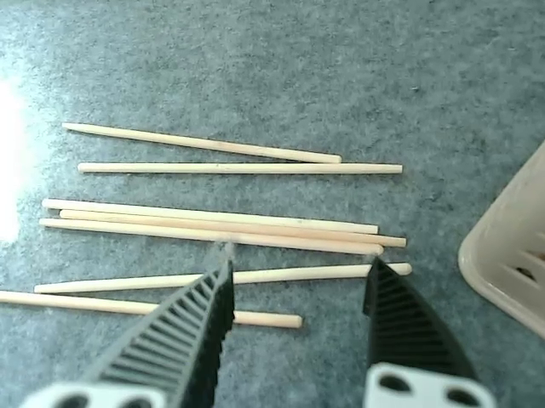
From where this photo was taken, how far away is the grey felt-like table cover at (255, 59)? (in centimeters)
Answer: 26.3
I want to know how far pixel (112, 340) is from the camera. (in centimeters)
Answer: 18.1
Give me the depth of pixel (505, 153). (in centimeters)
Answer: 20.0
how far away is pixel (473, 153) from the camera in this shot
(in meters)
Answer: 0.203
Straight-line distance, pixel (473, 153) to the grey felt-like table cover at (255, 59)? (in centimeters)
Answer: 15.0
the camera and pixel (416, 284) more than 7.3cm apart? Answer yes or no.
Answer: yes
